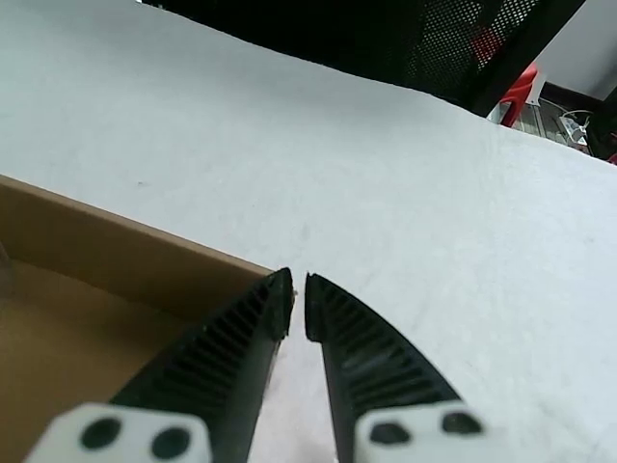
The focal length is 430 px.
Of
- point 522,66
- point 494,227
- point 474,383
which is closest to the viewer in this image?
point 474,383

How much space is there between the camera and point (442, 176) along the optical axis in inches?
12.32

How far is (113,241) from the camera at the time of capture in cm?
16.2

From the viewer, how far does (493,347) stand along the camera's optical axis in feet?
0.756

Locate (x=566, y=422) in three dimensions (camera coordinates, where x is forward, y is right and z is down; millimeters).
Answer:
(213, 122, 93)

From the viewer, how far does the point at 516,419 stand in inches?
8.17

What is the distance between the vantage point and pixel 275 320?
0.403 feet

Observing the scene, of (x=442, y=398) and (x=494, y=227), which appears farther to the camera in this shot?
(x=494, y=227)

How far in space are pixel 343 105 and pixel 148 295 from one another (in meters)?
0.217

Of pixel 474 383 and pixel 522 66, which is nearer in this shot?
pixel 474 383

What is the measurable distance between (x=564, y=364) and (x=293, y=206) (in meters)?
0.172

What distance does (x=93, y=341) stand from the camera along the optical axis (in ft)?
0.591

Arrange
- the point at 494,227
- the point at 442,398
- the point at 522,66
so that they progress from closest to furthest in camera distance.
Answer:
the point at 442,398 → the point at 494,227 → the point at 522,66

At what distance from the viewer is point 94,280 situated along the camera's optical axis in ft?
0.621

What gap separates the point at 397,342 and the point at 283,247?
14.3 cm

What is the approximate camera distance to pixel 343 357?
9.7 centimetres

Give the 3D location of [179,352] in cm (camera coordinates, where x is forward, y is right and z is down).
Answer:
(9.5, -3.0, 2.6)

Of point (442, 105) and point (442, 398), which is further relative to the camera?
point (442, 105)

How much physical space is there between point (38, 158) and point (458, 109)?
1.033 ft

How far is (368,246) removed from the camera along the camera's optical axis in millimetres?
253

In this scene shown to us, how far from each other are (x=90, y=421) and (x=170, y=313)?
12.7 centimetres

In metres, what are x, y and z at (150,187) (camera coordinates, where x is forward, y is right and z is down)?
(0.241, -0.092, -0.024)
